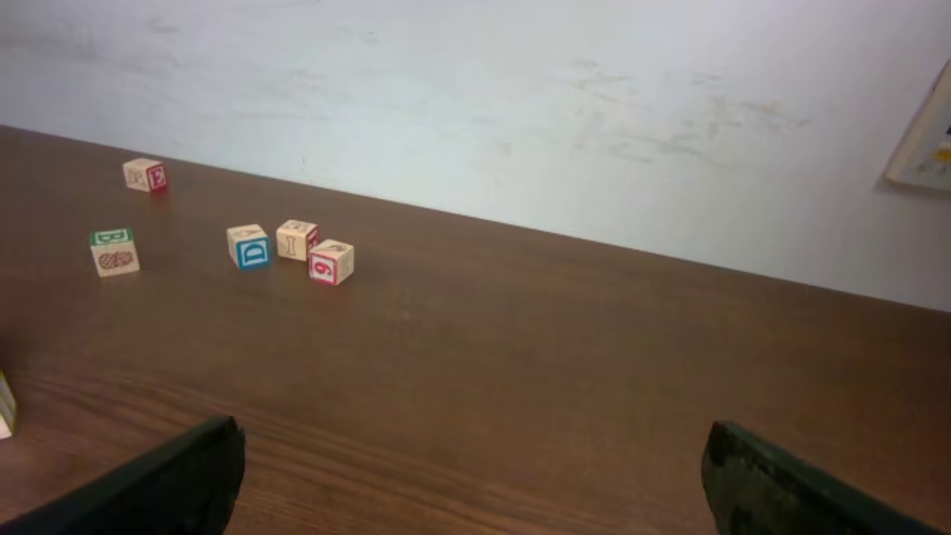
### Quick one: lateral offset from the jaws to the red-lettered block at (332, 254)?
13.1 centimeters to the left

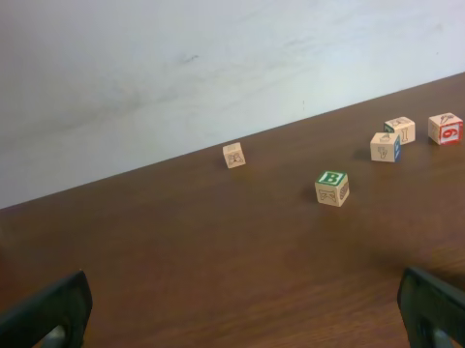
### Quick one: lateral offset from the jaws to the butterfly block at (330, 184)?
9.9 centimeters to the right

